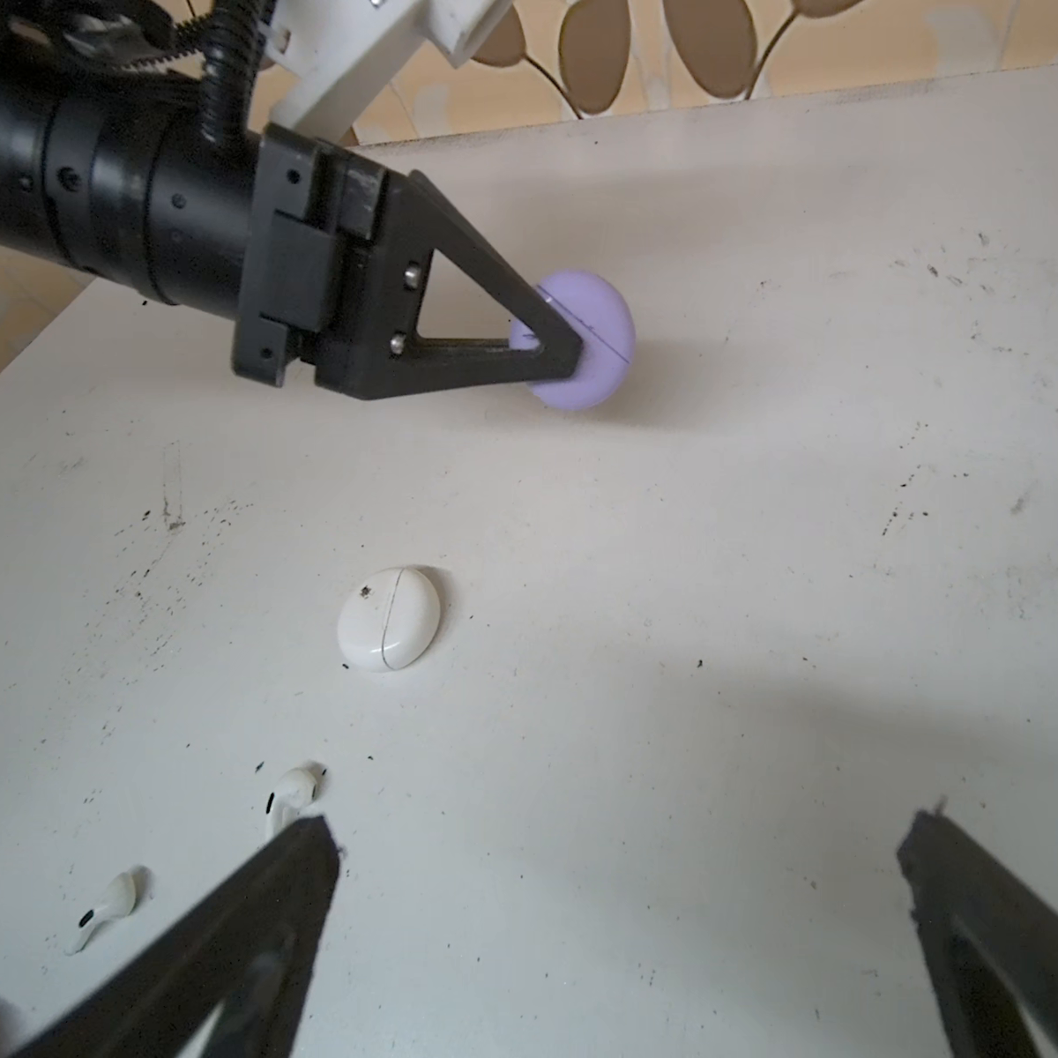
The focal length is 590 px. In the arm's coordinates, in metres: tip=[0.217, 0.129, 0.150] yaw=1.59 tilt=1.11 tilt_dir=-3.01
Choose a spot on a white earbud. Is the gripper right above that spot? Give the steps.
White earbud: at (117, 901)
Spot straight below the gripper: (700, 918)
Offset right in the picture: about -0.246 m
Offset up in the picture: about 0.010 m
Picture right, in the arm's axes = (cos(yaw), sin(yaw)) = (cos(1.59), sin(1.59)) = (-0.019, 1.000)
Picture up, in the arm's axes = (-sin(yaw), cos(yaw)) = (-1.000, -0.019)
Move = offset right * picture right + offset up * picture up = -0.246 * (-0.019, 1.000) + 0.010 * (-1.000, -0.019) = (-0.005, -0.246) m
New position = tip + move = (0.217, 0.129) + (-0.005, -0.246) = (0.212, -0.117) m
Length of the move = sqrt((-0.005)^2 + (-0.246)^2) = 0.246 m
Lined up (within 0.02 m)? 0.246 >= 0.02, so no
